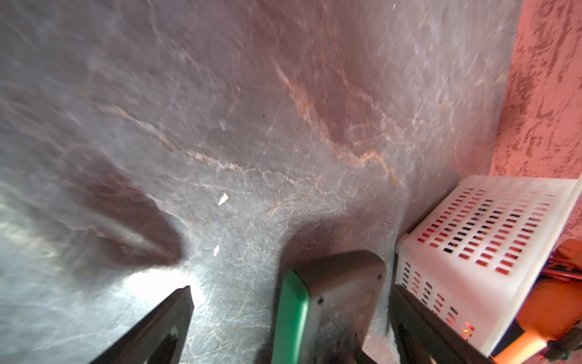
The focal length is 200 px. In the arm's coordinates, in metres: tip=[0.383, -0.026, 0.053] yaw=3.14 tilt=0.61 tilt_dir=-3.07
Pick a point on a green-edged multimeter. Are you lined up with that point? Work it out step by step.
Green-edged multimeter: at (330, 291)
Going straight down, the gripper lands at: (251, 244)
Gap right in the image ≈ 0.034 m
Gap up in the image ≈ -0.026 m
Image right, in the arm's axes = (cos(yaw), sin(yaw)) = (cos(3.14), sin(3.14)) = (-1.000, 0.002)
Image up, in the arm's axes = (-sin(yaw), cos(yaw)) = (-0.002, -1.000)
Move = gap right × image right + gap up × image up = 0.034 × (-1.000, 0.002) + (-0.026) × (-0.002, -1.000) = (-0.034, 0.026) m
New position = tip + move = (0.383, -0.026) + (-0.034, 0.026) = (0.349, 0.000) m
Distance to move = √((-0.034)² + 0.026²) = 0.043 m
Lined up (within 0.02 m)? 0.043 ≥ 0.02, so no
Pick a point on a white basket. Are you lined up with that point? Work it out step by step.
White basket: at (473, 254)
Going straight down, the gripper lands at: (251, 244)
Gap right in the image ≈ 0.202 m
Gap up in the image ≈ -0.063 m
Image right, in the arm's axes = (cos(yaw), sin(yaw)) = (cos(3.14), sin(3.14)) = (-1.000, 0.002)
Image up, in the arm's axes = (-sin(yaw), cos(yaw)) = (-0.002, -1.000)
Move = gap right × image right + gap up × image up = 0.202 × (-1.000, 0.002) + (-0.063) × (-0.002, -1.000) = (-0.202, 0.063) m
New position = tip + move = (0.383, -0.026) + (-0.202, 0.063) = (0.181, 0.037) m
Distance to move = √((-0.202)² + 0.063²) = 0.212 m
Lined up (within 0.02 m)? 0.212 ≥ 0.02, so no
